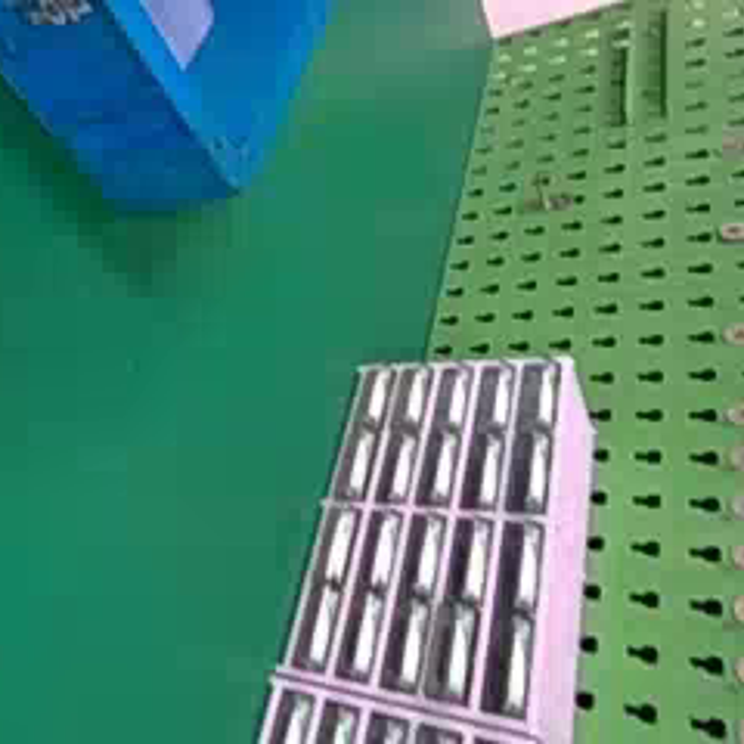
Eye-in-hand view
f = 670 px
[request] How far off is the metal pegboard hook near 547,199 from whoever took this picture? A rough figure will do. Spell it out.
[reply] Ninety-six centimetres
